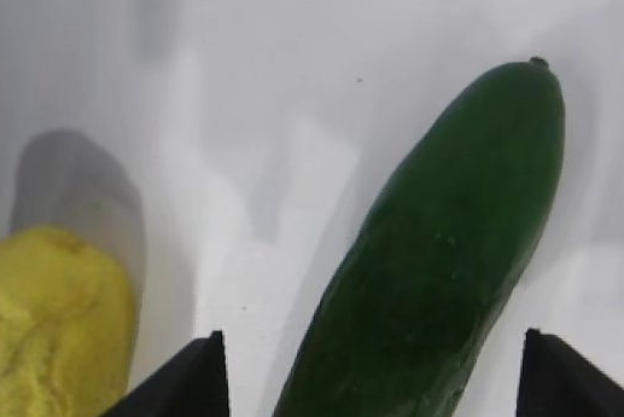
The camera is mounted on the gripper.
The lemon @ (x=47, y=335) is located 0.075 m from the end effector's fingertips.
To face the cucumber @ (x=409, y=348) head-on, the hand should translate 0.008 m right and 0.007 m up.
